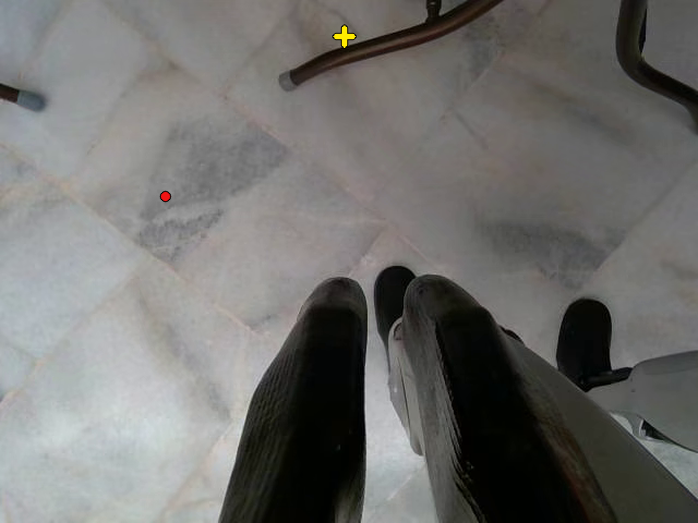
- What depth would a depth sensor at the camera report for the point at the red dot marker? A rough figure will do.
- roughly 67 cm
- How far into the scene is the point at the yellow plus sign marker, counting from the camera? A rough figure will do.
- roughly 66 cm
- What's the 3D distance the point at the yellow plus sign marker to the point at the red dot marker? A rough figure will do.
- roughly 36 cm
